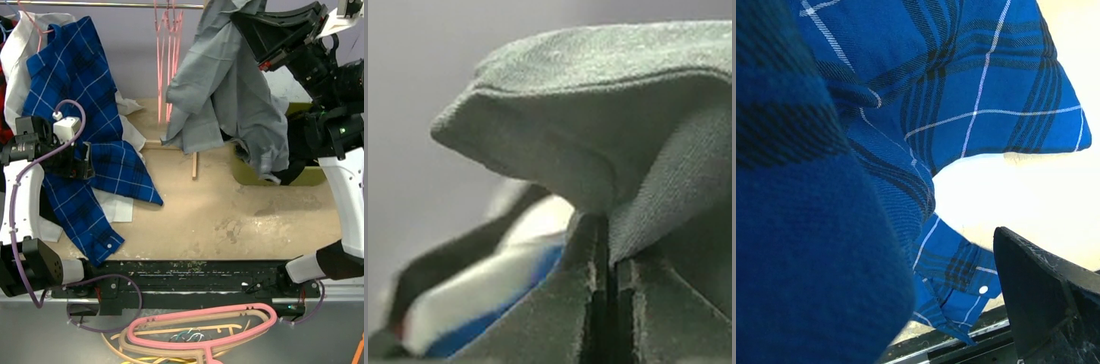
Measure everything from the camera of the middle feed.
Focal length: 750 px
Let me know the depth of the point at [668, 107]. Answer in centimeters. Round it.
11

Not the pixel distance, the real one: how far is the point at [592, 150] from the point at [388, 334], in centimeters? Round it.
59

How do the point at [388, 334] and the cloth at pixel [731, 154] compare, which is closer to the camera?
cloth at pixel [731, 154]

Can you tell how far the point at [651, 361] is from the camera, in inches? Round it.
3

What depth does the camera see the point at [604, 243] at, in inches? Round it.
5

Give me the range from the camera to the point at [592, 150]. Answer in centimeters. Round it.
13

